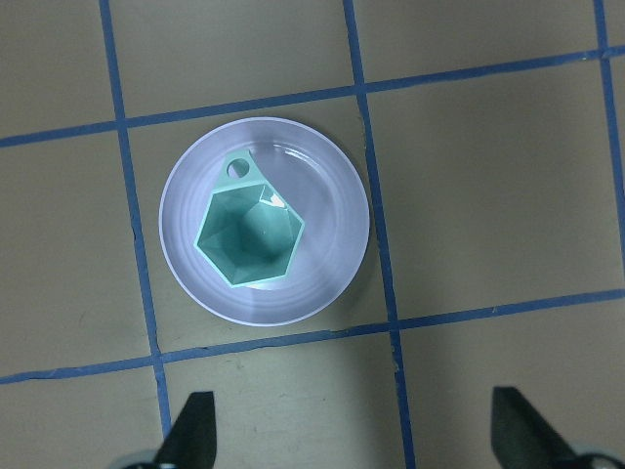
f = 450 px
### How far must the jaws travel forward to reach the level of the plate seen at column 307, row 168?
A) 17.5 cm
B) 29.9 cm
B) 29.9 cm

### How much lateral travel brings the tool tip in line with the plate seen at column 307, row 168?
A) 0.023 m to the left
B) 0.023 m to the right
A) 0.023 m to the left

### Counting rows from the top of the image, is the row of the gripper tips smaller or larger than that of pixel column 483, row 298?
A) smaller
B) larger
B) larger

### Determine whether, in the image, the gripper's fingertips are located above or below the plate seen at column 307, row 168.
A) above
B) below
B) below

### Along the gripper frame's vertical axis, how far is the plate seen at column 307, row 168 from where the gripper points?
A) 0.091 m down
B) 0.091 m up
B) 0.091 m up

